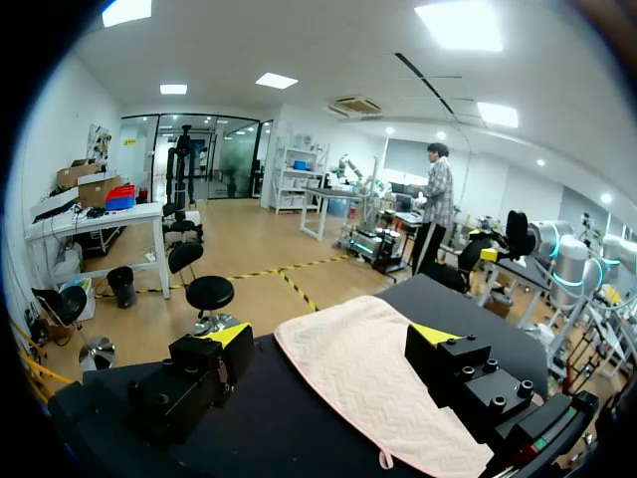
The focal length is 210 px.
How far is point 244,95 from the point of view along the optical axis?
103.55 inches

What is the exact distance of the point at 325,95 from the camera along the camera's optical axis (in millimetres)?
2694

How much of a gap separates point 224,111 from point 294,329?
4256 mm

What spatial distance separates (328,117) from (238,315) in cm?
389.4

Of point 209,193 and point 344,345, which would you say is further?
point 209,193

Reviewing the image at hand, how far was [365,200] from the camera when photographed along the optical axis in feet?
9.18

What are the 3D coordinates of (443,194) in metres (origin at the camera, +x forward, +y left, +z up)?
(1.714, -1.092, 0.483)

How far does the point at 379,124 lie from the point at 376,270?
120.26 inches

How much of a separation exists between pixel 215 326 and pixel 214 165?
11.611 feet

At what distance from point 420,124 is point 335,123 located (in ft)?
5.57

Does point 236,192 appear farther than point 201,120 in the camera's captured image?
Yes

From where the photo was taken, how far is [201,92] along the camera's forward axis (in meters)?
2.25

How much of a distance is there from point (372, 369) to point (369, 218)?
8.285 ft

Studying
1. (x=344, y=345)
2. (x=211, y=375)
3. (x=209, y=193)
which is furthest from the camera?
(x=209, y=193)

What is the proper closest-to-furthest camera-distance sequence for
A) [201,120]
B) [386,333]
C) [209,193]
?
[386,333] → [201,120] → [209,193]

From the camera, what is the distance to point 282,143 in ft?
11.11

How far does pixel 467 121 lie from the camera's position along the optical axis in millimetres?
2440

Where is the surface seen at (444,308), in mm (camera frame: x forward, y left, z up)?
(602, -392, -205)

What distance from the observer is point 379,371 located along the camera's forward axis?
0.35 m

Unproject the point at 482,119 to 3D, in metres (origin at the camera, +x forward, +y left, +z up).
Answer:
(2.112, -2.383, 1.950)

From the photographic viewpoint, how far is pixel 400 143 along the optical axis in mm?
4437

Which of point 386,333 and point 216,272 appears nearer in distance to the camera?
point 386,333

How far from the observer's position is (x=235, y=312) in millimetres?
1342
